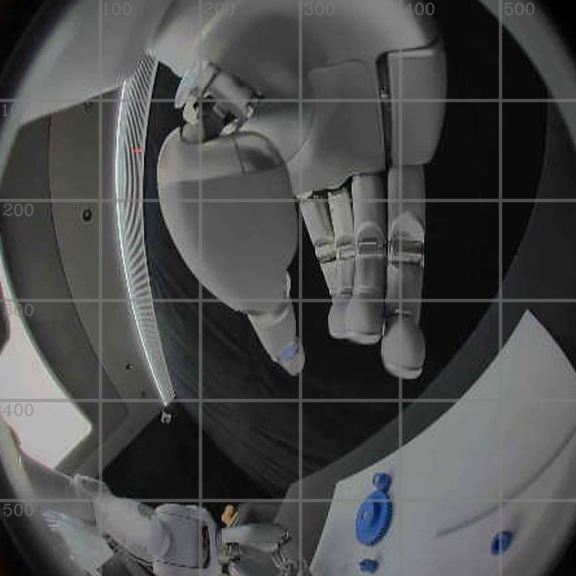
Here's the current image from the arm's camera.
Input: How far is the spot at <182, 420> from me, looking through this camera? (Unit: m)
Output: 2.11
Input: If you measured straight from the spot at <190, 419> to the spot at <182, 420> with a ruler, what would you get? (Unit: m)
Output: 0.15
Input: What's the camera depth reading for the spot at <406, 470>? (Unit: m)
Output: 0.15
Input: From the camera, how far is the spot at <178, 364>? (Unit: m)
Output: 1.73
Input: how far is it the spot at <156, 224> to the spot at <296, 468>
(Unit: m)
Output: 2.06
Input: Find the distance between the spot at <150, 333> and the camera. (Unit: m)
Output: 1.66
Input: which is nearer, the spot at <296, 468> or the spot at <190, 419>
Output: spot at <296, 468>
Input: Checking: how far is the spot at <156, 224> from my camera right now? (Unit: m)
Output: 1.22
